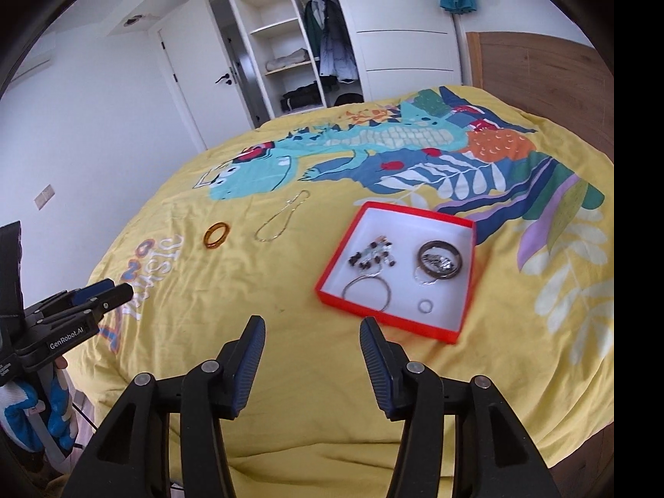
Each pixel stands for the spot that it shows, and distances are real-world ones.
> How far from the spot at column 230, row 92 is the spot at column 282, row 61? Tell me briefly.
I get 55.3 centimeters.
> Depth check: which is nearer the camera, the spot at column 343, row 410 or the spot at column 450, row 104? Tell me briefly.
That's the spot at column 343, row 410.
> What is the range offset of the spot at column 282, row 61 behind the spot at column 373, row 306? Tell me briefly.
I'd say 92.8 centimeters.
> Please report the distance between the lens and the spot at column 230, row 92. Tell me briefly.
It's 152.9 centimeters away.
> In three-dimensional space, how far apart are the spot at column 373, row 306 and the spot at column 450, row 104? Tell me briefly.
It's about 94.6 centimeters.
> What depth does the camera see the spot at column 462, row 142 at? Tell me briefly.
Looks like 55.0 centimeters.
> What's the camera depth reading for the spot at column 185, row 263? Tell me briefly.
I'd estimate 50.7 centimeters.
